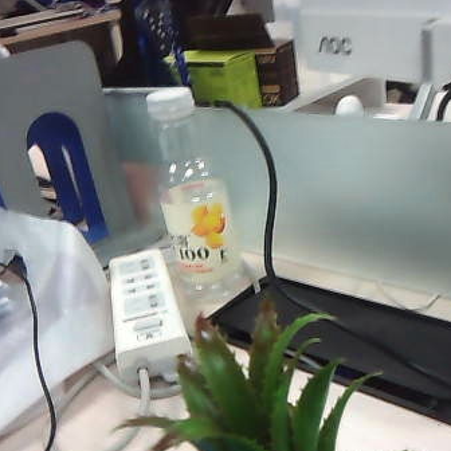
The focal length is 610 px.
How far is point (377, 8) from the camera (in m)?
0.694
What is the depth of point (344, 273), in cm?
62.8
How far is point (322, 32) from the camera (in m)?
0.783
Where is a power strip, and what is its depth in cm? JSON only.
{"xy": [149, 330], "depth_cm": 49.2}
